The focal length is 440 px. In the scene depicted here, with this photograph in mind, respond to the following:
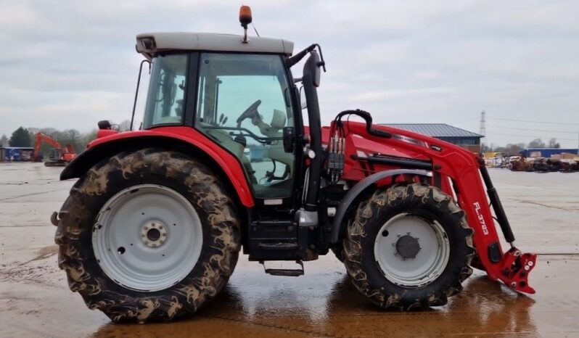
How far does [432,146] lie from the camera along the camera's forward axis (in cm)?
425

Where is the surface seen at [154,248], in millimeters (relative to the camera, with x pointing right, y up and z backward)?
(-1144, -676, -3783)

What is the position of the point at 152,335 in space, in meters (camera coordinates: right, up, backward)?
(-1.03, -1.25, -3.35)

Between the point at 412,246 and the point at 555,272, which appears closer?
the point at 412,246

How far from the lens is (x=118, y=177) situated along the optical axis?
11.6 ft

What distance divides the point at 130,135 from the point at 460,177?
2.97 meters

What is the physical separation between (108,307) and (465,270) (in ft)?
9.74

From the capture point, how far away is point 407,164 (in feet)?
13.6

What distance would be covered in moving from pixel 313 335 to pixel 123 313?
150 centimetres

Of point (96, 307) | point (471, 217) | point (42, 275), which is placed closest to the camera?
point (96, 307)

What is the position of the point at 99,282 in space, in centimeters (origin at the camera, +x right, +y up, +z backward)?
(-152, -90, -354)

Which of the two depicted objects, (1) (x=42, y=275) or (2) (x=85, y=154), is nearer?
(2) (x=85, y=154)

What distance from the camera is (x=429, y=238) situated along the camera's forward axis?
13.1 ft

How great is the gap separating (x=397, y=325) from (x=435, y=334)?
0.99ft

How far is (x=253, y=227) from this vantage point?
3.81m

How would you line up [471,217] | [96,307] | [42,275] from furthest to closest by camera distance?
[42,275] > [471,217] > [96,307]

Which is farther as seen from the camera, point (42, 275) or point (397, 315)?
point (42, 275)

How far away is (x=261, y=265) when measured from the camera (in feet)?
18.0

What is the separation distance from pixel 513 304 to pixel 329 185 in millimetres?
1975

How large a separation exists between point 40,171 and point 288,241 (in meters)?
32.9

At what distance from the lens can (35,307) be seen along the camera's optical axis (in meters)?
3.95

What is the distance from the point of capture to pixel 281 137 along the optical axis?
3.93m

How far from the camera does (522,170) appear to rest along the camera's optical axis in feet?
119
